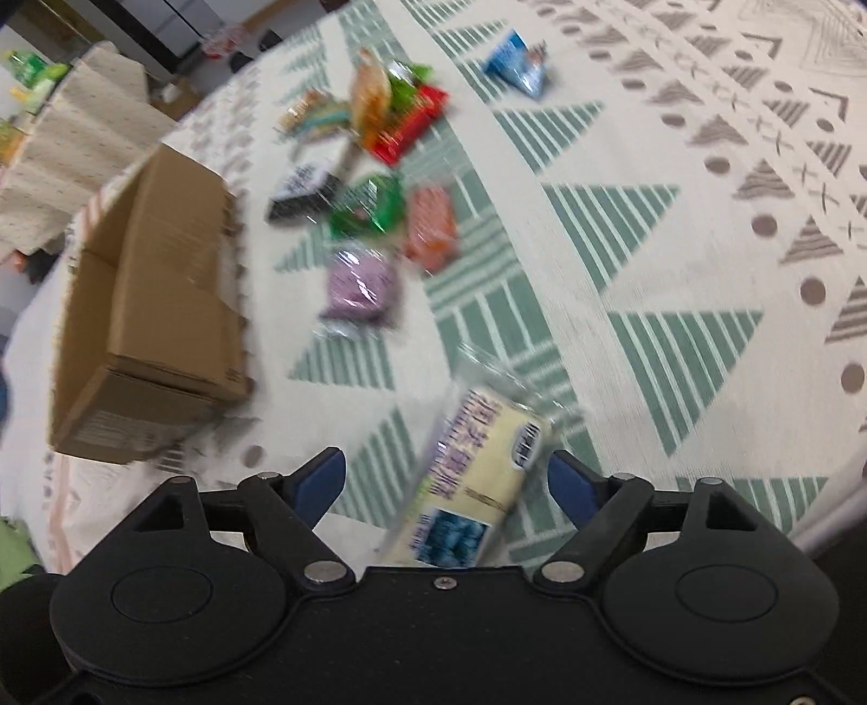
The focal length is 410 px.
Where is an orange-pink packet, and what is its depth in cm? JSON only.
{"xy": [431, 228], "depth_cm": 21.9}
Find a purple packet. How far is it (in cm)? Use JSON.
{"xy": [361, 285], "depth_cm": 21.3}
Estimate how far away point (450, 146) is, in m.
0.25
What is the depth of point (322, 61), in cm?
37.1
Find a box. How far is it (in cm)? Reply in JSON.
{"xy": [157, 304], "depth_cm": 18.7}
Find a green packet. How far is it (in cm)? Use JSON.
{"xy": [369, 209], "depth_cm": 22.3}
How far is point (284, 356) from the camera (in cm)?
24.2
